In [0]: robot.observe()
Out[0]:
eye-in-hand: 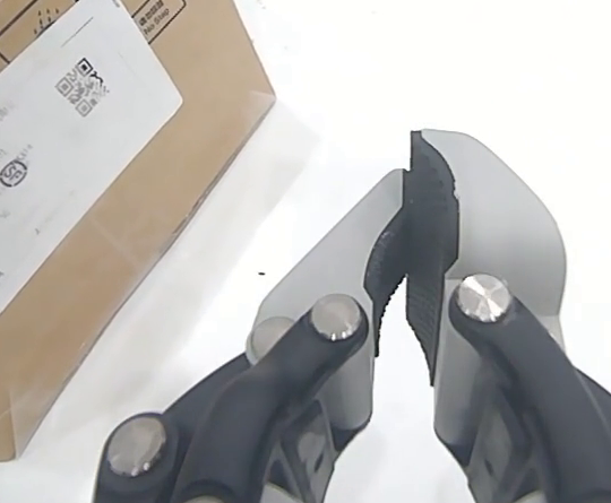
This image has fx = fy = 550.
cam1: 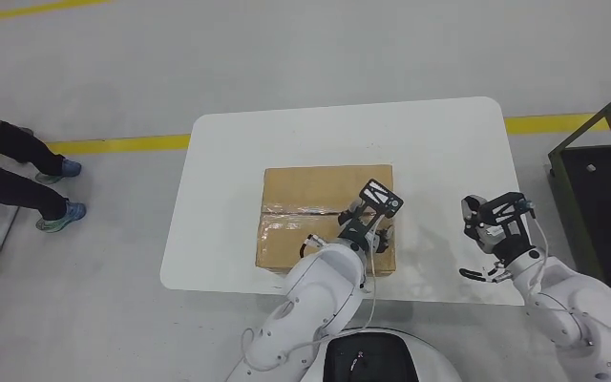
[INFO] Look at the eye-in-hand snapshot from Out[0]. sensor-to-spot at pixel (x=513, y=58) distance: 31.3 centimetres.
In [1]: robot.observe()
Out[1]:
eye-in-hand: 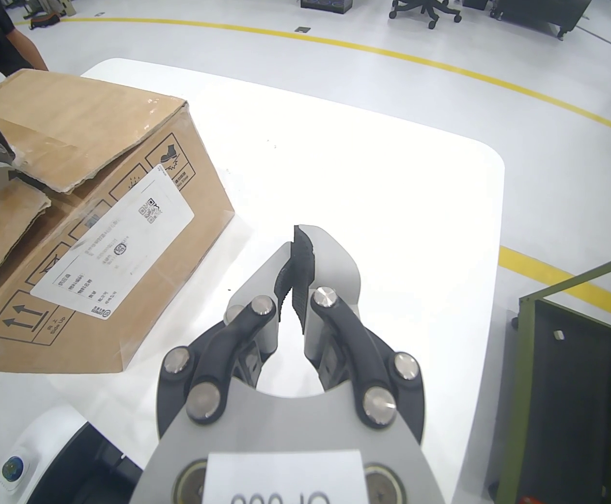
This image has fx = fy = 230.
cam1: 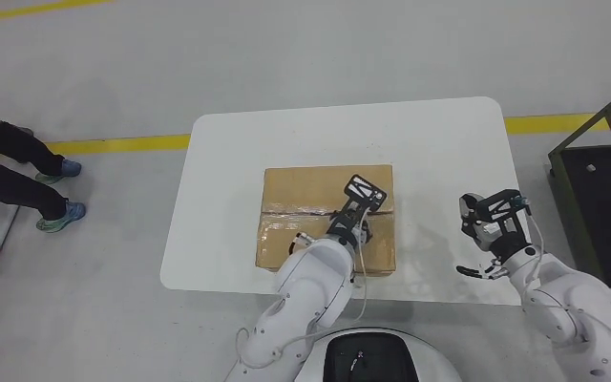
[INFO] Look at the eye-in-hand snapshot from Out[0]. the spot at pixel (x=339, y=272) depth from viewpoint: 10.0 centimetres.
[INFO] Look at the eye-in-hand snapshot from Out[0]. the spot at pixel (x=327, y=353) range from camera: 8.4 centimetres.
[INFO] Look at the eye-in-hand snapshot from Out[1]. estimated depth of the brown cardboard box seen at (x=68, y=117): 17.5 centimetres.
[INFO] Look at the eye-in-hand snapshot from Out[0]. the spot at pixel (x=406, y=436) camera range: 25.7 centimetres.
